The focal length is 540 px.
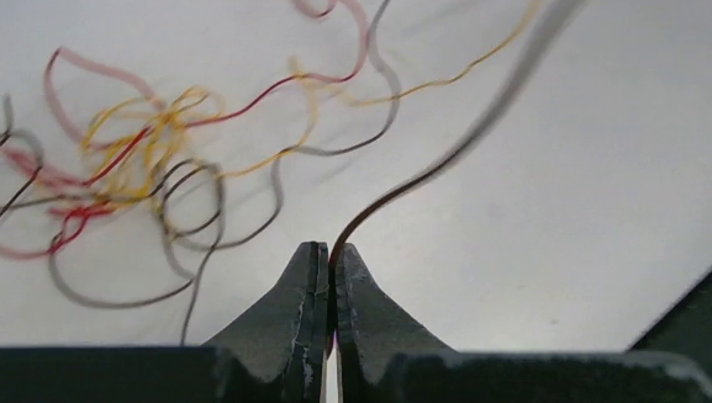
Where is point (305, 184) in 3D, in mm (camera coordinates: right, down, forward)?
(-31, -10, 326)

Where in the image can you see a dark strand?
[451, 153]

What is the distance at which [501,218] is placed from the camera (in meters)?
0.344

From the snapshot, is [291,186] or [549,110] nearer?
[291,186]

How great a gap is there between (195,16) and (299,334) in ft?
1.005

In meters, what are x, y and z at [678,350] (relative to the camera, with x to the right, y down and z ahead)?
(0.203, 0.094, 0.344)

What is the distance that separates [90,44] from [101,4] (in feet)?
0.097

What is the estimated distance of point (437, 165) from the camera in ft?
1.131

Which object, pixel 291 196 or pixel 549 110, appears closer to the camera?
pixel 291 196

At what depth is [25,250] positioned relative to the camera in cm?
28.6

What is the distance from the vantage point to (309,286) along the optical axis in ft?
0.349

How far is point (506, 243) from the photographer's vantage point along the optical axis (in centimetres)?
34.1

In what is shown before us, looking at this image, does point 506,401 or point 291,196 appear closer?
point 506,401

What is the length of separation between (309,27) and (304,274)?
27.1 cm

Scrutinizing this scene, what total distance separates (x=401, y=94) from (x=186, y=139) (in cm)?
14.0

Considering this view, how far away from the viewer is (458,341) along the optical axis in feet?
1.051

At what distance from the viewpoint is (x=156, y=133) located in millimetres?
315

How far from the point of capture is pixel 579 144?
367 millimetres
